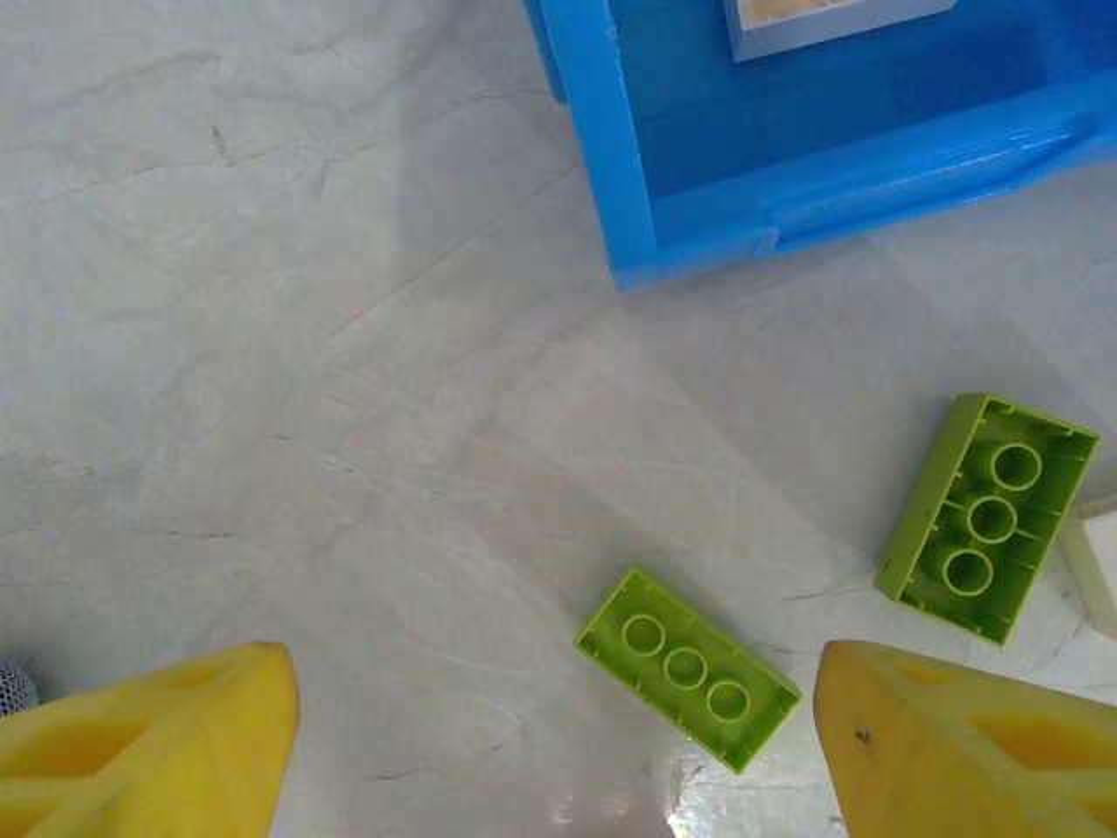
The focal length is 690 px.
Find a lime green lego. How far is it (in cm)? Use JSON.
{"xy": [1006, 463], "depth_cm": 19.4}
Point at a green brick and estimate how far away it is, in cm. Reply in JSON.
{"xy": [726, 699], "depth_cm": 20.8}
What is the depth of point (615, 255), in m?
0.165
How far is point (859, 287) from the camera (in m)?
0.211
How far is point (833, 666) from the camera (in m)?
0.088
